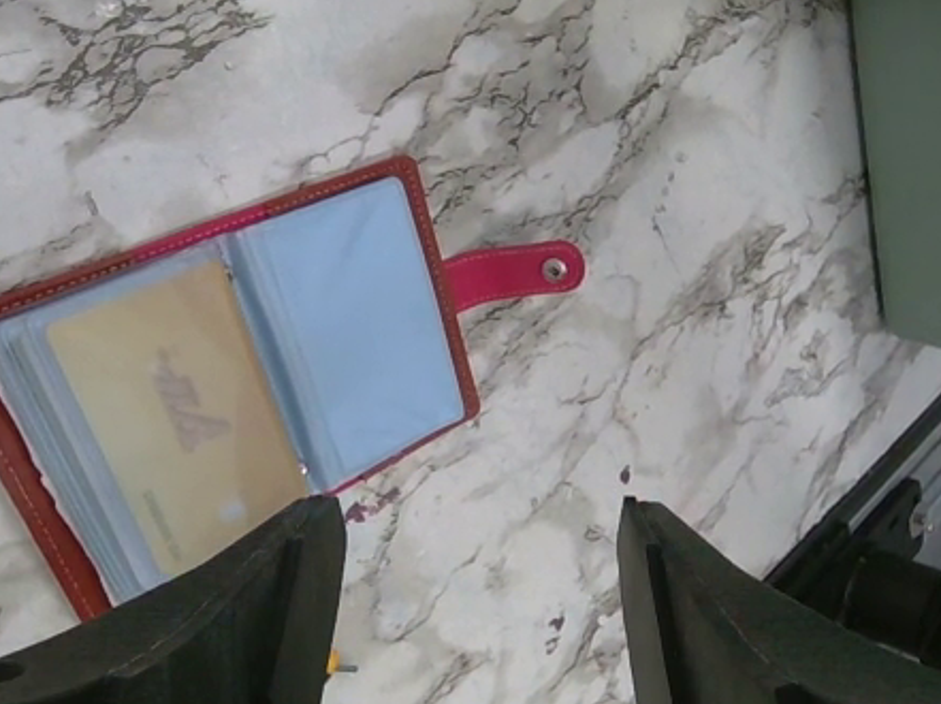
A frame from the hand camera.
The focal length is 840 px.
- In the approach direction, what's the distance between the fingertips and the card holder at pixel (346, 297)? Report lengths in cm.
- Roughly 13.0 centimetres.
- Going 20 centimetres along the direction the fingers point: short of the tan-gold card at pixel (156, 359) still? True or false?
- False.
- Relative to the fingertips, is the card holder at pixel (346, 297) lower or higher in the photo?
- Higher.
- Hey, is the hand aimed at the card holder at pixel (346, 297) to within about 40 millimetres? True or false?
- False.
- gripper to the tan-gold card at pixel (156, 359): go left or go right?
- Left.
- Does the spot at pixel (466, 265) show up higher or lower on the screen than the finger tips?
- Higher.
